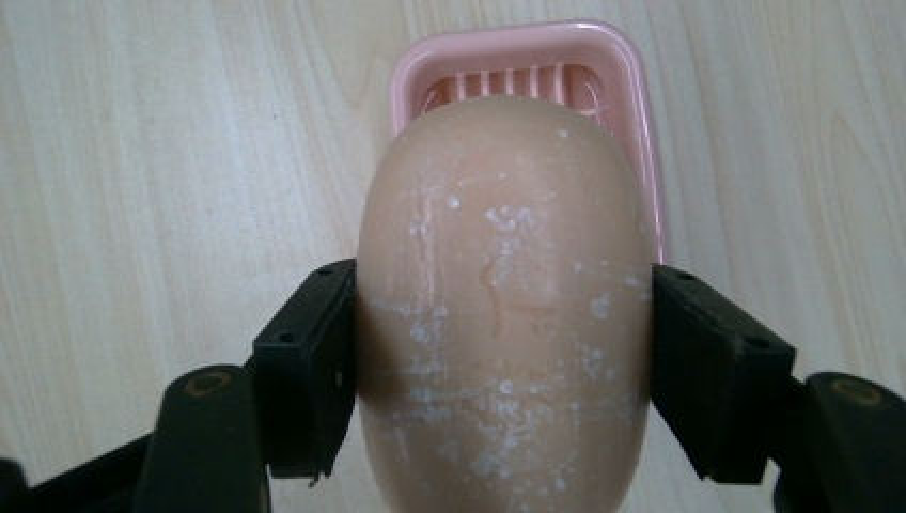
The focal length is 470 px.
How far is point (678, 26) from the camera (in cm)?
17.9
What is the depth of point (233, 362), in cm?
18.2
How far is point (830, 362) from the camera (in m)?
0.177
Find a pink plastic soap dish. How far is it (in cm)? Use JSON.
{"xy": [567, 63], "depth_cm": 14.9}
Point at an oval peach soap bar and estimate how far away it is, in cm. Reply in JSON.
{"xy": [505, 274], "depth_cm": 6.8}
